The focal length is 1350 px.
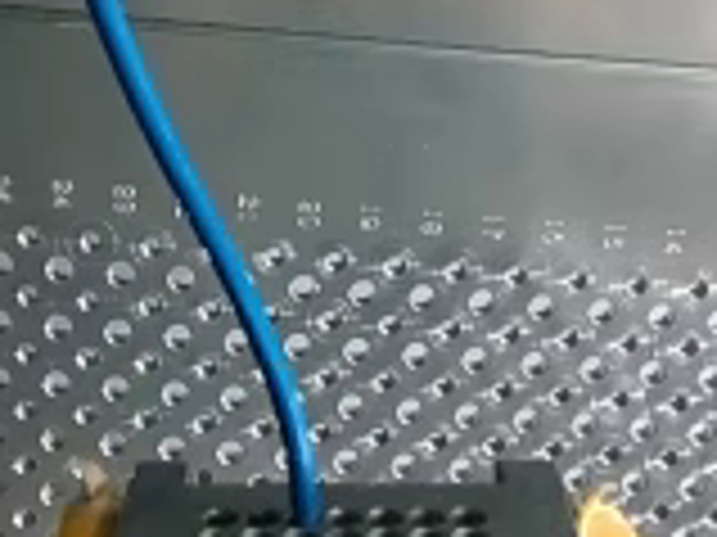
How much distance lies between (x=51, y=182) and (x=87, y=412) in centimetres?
8.0

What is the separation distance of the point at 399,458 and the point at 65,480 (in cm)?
11.5

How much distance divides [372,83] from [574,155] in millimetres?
69

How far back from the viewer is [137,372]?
17.80 inches

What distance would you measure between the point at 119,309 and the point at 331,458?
8.8 cm

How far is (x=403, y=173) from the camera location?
1.438 ft

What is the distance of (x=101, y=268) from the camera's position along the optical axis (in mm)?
443

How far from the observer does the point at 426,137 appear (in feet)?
1.43

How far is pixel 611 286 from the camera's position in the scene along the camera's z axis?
1.476 ft

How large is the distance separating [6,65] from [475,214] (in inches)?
6.12

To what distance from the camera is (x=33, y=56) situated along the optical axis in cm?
42.6

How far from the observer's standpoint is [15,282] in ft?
1.45

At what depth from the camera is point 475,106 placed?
17.08 inches

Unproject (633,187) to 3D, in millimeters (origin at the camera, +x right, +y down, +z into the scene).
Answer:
(88, -26, 442)

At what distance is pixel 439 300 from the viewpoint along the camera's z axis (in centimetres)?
44.9

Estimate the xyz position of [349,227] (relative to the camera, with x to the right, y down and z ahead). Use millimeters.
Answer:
(-3, -13, 442)

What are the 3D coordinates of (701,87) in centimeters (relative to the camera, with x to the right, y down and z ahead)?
(10.7, -5.6, 43.5)
